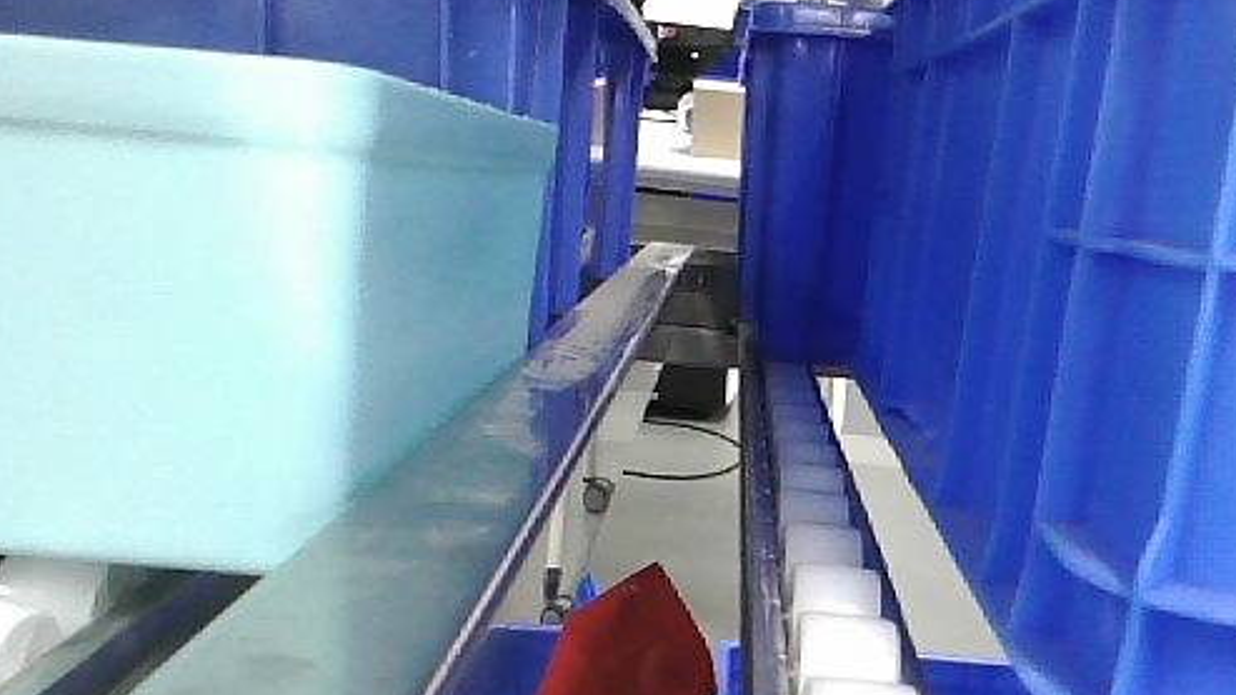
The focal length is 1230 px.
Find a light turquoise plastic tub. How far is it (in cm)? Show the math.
Pixel: (223, 271)
Edges: (203, 566), (246, 55)
Apparent size = √((246 − 203)² + (566 − 55)²) = 513 px
Actual size ≈ 11.3 cm
Distance = focal length × actual size / apparent size = 1230 × 11.3 / 513 = 27.1 cm
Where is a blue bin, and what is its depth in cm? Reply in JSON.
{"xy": [501, 13], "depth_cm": 46.7}
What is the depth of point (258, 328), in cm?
26.6
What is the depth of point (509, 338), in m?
0.44
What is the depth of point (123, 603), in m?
0.29
